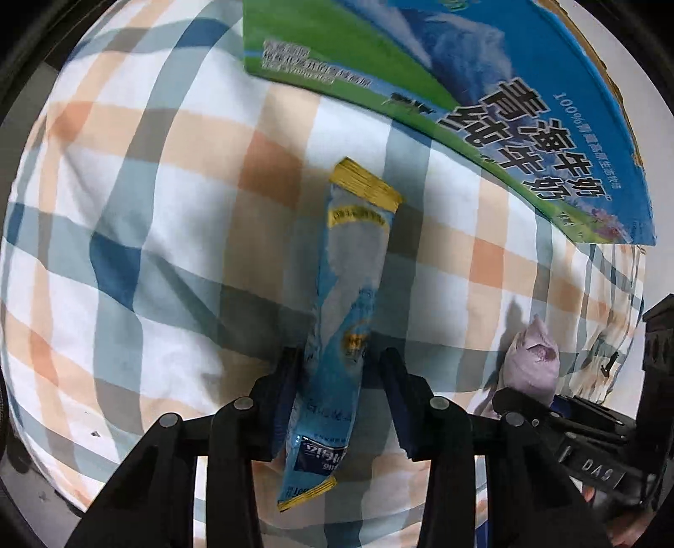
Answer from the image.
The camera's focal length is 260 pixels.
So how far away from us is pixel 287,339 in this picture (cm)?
10.0
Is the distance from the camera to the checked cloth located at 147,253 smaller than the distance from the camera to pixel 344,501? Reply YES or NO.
YES
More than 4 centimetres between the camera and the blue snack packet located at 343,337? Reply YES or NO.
YES
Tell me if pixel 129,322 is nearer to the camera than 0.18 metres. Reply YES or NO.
YES
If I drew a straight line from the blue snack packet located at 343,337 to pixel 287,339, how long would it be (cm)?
2.5
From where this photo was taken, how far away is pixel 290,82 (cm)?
8.7
